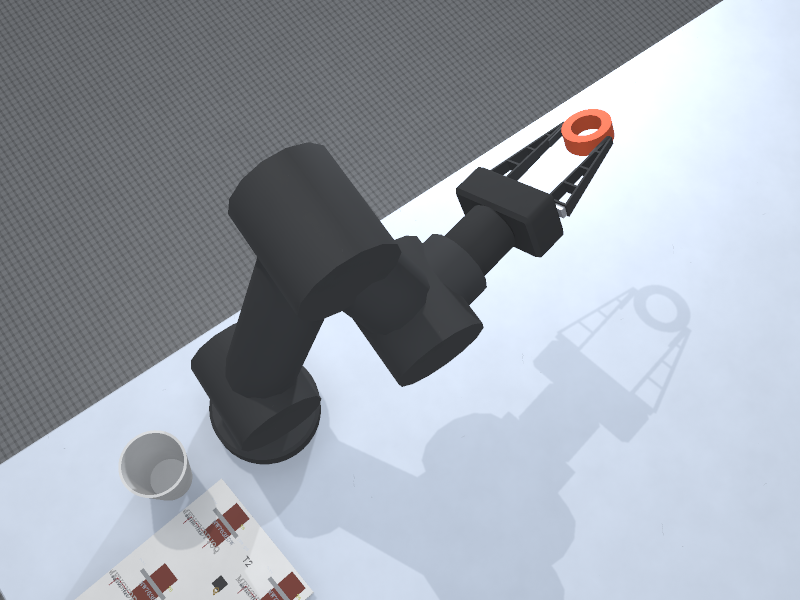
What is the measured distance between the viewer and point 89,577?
97.9cm

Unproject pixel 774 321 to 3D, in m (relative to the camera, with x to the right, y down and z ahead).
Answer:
(0.485, 0.028, 1.127)

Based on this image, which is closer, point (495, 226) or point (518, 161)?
point (495, 226)

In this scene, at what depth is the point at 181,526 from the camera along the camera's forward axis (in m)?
0.993

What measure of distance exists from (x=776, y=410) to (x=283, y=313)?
672 millimetres

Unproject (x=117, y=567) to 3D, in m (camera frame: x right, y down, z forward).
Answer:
(-0.316, 0.299, 0.974)

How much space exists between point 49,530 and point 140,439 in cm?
16.8

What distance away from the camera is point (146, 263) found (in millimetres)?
1810

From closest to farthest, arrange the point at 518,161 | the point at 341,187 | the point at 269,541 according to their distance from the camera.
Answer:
the point at 341,187
the point at 518,161
the point at 269,541

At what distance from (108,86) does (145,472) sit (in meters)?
1.231

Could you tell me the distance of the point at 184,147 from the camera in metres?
1.913

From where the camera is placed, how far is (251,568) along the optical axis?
98.0 centimetres

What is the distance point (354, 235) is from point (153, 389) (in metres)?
0.506

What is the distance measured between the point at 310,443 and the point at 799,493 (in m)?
0.591

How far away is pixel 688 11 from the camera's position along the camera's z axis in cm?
210.7

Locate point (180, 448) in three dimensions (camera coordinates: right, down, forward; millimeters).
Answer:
(-241, 163, 955)

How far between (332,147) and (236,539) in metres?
1.120

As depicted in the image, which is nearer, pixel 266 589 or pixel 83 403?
pixel 266 589

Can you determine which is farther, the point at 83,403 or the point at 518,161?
the point at 83,403

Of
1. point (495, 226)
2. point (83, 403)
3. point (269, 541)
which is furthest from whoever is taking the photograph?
point (83, 403)

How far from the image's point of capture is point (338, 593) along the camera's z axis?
38.74 inches

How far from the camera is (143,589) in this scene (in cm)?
96.7

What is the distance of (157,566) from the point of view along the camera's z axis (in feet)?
3.203
